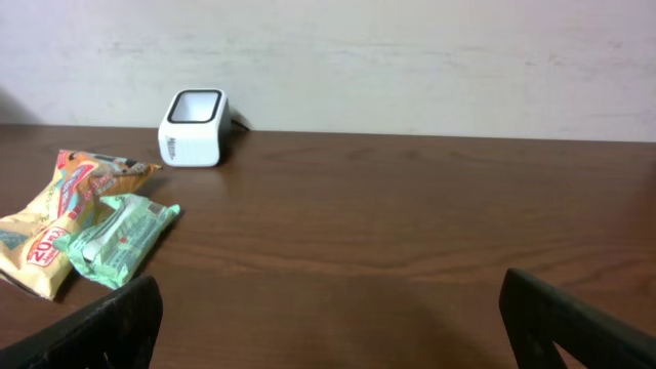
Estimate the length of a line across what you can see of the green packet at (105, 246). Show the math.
True span ≈ 9.4 cm
Edge pixels: (80, 272), (150, 202)
Span in the image = sqrt((150 - 80)^2 + (272 - 202)^2) = 99 px
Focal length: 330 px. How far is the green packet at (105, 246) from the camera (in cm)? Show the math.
Distance from the camera = focal length * true span / span in the image = 330 * 9.4 / 99 = 31.3 cm
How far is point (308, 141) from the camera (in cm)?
57.8
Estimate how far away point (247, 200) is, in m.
0.426
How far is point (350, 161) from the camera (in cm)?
51.2
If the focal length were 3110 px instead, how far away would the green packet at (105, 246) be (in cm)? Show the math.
Distance from the camera = focal length * true span / span in the image = 3110 * 9.4 / 99 = 295.3 cm
